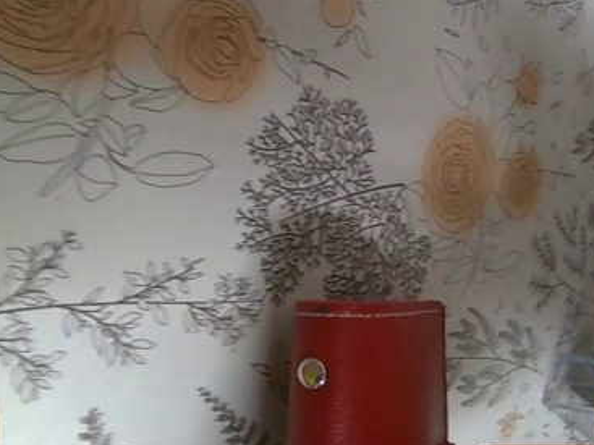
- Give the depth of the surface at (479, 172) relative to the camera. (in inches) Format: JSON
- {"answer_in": 8.9}
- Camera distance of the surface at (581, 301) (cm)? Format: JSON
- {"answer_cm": 29.2}
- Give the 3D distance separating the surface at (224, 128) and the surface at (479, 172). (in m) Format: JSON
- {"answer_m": 0.111}
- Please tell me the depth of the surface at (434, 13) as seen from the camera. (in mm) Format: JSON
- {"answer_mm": 198}
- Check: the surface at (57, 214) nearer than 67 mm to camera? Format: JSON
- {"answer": false}
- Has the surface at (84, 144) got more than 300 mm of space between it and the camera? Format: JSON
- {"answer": false}
